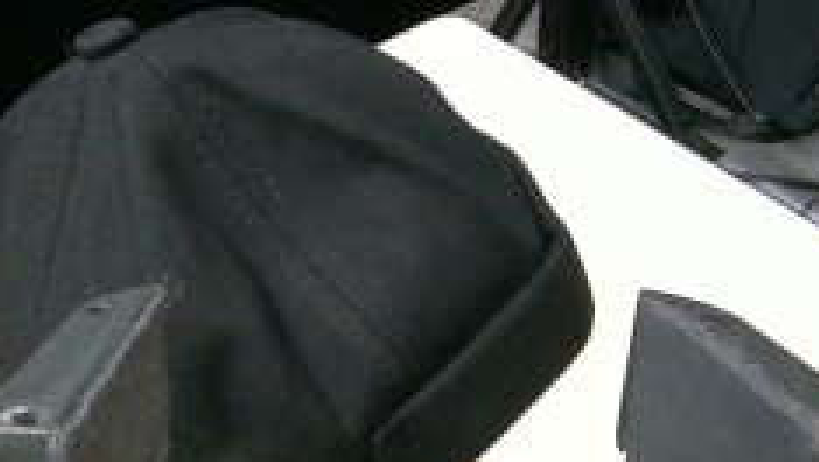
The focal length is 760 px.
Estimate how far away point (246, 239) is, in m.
0.18
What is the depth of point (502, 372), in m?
0.19
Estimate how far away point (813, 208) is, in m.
1.30
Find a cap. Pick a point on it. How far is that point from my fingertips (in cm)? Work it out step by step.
Where the fingertips would meet: pixel (381, 324), depth: about 11.2 cm
Cap: pixel (281, 264), depth: about 18.3 cm
Ahead = object depth - fingertip depth = 18.3 - 11.2 = 7.1 cm
Right of the fingertips: about -1.8 cm
Down from the fingertips: about -1.0 cm
Distance = sqrt(ahead^2 + right^2 + down^2) = sqrt(7.1^2 + (-1.8)^2 + (-1.0)^2) = 7.4 cm
